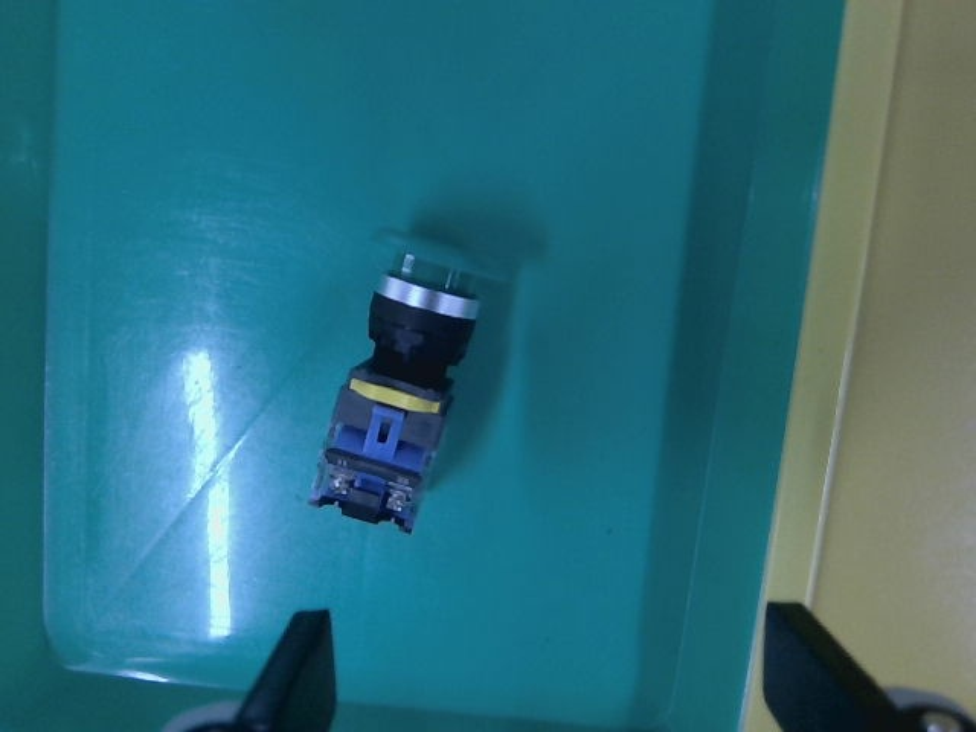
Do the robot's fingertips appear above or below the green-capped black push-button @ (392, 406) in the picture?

The robot's fingertips appear below the green-capped black push-button @ (392, 406) in the picture.

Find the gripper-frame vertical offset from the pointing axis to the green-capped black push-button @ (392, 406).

Shift 4.4 cm up.

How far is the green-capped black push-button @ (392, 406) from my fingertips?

Looks like 6.6 cm.

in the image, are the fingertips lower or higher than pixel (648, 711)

In the image, the fingertips appear higher than pixel (648, 711).

